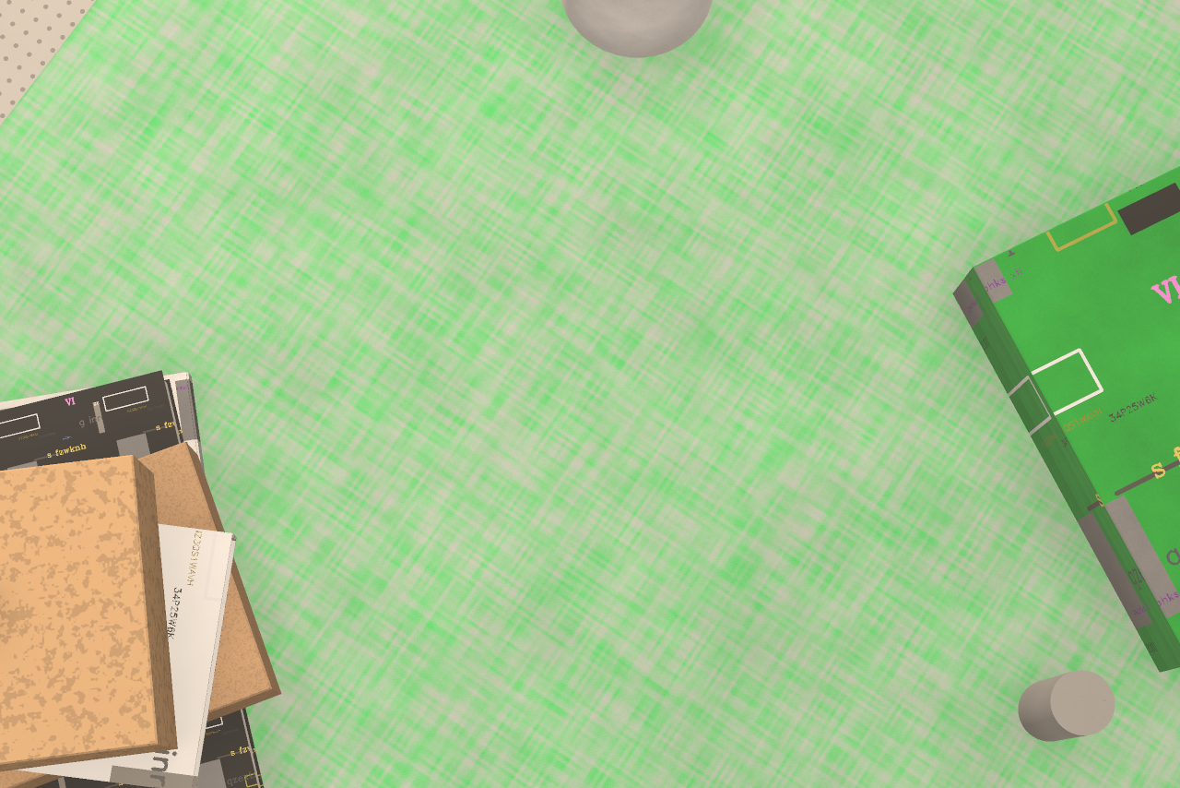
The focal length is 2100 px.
**Question:** If you stretched a string from the spot at [495, 71] straight to the cylinder at [1067, 706], how long would it be, in inches? Number only.
**Answer:** 16.9

**Question:** Depth of the cylinder at [1067, 706] from the viewer, in inches? Number only.
**Answer:** 38.0

**Question:** From this vantage point, how far off is the spot at [174, 423], in inches? Number only.
**Answer:** 40.6

**Question:** Would you say the spot at [1167, 786] lies more than 80 inches from where the camera is? (yes/no)
**Answer:** No

